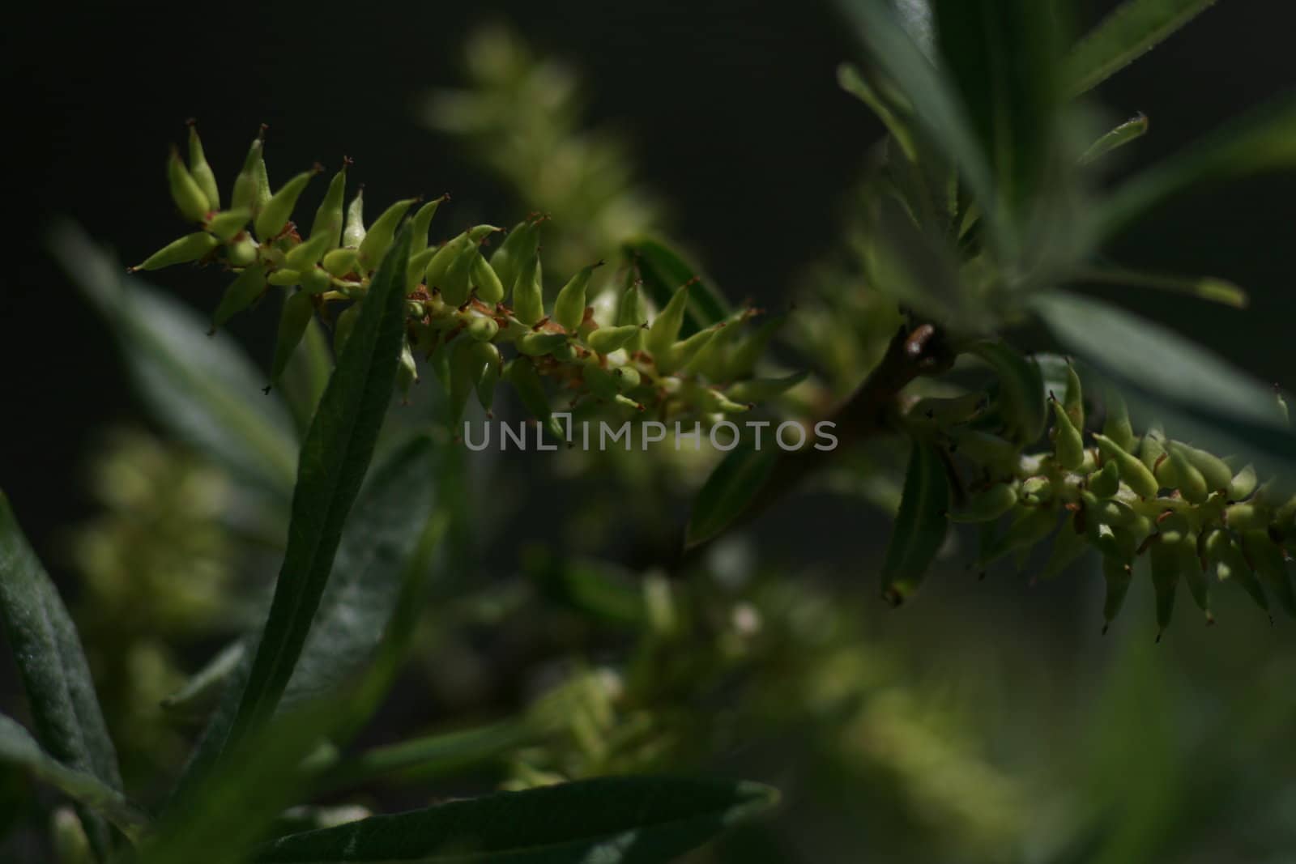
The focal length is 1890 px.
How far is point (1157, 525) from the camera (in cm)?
11.2
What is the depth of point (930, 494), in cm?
12.0
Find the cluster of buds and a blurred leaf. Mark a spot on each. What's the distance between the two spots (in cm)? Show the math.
Cluster of buds: at (463, 300), depth ≈ 11.1 cm
Blurred leaf: at (330, 483), depth ≈ 10.9 cm
Difference in the image plane ≈ 1.3 cm
Depth difference = 11.1 − 10.9 = 0.2 cm
Straight-line distance = √(difference in the image plane² + depth difference²) = √(1.3² + 0.2²) = 1.3 cm
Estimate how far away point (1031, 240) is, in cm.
10.6
